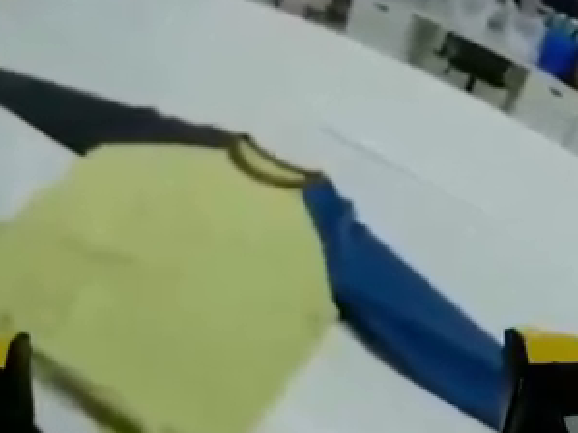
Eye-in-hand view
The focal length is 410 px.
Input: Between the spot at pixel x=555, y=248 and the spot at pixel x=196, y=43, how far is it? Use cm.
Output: approx. 81.5cm
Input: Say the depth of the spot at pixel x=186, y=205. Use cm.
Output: approx. 43.7cm
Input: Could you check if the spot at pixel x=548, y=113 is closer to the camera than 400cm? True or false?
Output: true
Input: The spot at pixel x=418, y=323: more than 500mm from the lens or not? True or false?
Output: false
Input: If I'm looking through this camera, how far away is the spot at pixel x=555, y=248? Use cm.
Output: approx. 57.0cm
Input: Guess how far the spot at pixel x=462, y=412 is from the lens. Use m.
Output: approx. 0.325m
